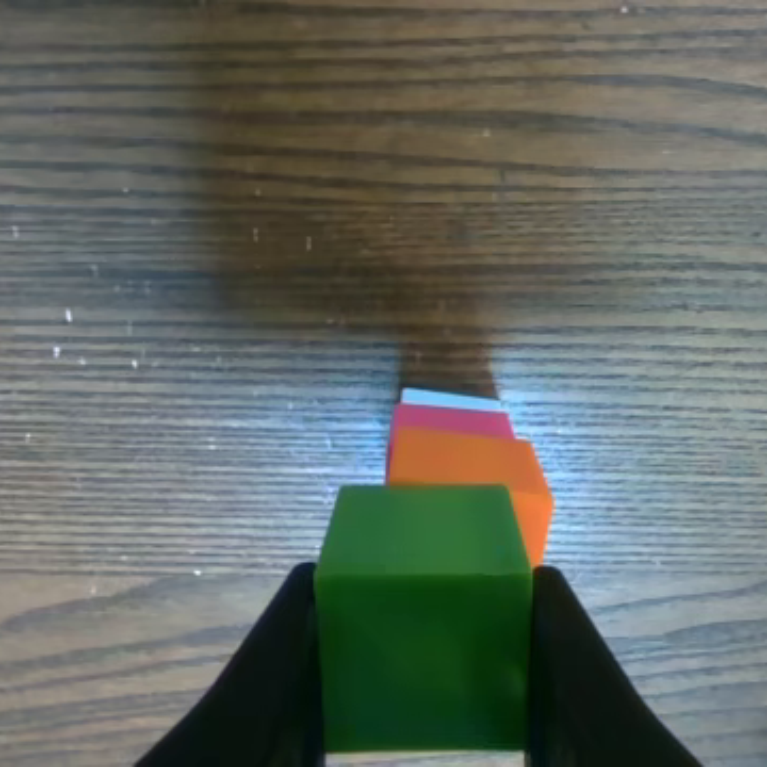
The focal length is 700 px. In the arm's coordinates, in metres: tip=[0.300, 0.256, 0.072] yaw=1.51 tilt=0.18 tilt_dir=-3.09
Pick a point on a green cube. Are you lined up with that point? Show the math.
Green cube: at (427, 572)
Spot straight below the gripper: (422, 604)
Offset right in the picture ≈ 0.000 m
Offset up in the picture ≈ 0.012 m
Picture right, in the arm's axes = (cos(yaw), sin(yaw)) = (cos(1.51), sin(1.51)) = (0.061, 0.998)
Picture up, in the arm's axes = (-sin(yaw), cos(yaw)) = (-0.998, 0.061)
Move = offset right * picture right + offset up * picture up = 0.000 * (0.061, 0.998) + 0.012 * (-0.998, 0.061) = (-0.012, 0.001) m
Goal = tip + move = (0.300, 0.256) + (-0.012, 0.001) = (0.288, 0.257) m
Length of the move = sqrt((-0.012)^2 + 0.001^2) = 0.012 m
Lined up (within 0.02 m)? 0.012 < 0.02, so yes
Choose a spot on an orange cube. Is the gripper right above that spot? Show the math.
Orange cube: at (435, 457)
Spot straight below the gripper: (422, 604)
Offset right in the picture ≈ 0.001 m
Offset up in the picture ≈ 0.007 m
Picture right, in the arm's axes = (cos(yaw), sin(yaw)) = (cos(1.51), sin(1.51)) = (0.061, 0.998)
Picture up, in the arm's axes = (-sin(yaw), cos(yaw)) = (-0.998, 0.061)
Move = offset right * picture right + offset up * picture up = 0.001 * (0.061, 0.998) + 0.007 * (-0.998, 0.061) = (-0.007, 0.001) m
Goal = tip + move = (0.300, 0.256) + (-0.007, 0.001) = (0.293, 0.257) m
Length of the move = sqrt((-0.007)^2 + 0.001^2) = 0.007 m
Lined up (within 0.02 m)? 0.007 < 0.02, so yes
